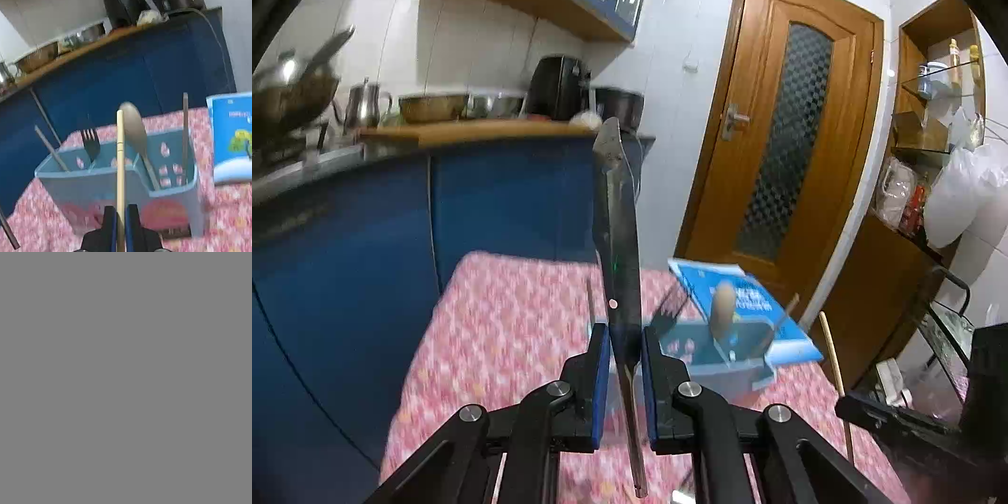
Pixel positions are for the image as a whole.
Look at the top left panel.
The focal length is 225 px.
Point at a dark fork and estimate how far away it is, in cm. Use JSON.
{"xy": [90, 142], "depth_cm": 28.3}
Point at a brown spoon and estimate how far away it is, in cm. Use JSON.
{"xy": [136, 127], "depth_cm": 24.7}
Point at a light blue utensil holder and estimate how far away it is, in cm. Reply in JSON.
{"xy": [59, 194], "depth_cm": 26.8}
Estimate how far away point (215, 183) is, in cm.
29.2
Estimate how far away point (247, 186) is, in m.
0.259
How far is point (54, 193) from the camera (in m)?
0.274
